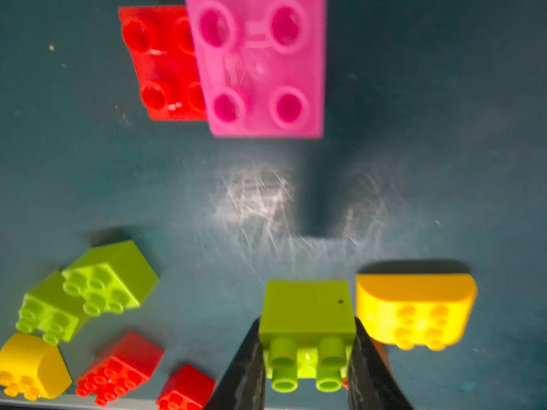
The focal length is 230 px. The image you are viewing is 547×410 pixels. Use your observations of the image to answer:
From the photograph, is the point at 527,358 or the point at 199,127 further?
the point at 527,358

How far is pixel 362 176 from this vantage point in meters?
0.108

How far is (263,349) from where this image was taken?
0.086 metres

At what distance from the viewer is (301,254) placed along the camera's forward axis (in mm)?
137

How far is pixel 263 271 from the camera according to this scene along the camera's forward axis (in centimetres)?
14.8

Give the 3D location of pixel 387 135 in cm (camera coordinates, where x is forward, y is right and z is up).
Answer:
(9.8, 5.0, 2.9)

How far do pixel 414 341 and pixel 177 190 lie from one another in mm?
152

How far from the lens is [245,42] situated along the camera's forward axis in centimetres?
5.8

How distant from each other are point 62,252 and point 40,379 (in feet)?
0.426

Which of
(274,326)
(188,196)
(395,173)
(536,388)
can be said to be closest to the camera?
(274,326)

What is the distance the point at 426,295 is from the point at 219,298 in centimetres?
12.8

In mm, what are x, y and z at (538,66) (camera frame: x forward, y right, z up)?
(76, 99, 49)

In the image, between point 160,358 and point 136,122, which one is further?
point 160,358

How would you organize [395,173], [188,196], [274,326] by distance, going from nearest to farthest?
[274,326] → [395,173] → [188,196]

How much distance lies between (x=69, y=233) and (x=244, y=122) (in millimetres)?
155

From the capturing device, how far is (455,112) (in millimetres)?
88

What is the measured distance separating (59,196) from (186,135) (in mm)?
89

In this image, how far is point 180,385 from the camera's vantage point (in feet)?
0.662

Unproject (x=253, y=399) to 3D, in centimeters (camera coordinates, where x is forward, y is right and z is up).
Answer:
(7.6, -0.6, -5.8)

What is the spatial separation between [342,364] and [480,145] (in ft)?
0.332

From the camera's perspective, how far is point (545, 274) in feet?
0.374

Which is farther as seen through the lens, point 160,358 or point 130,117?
point 160,358

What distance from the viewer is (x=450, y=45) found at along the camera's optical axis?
7.9 centimetres
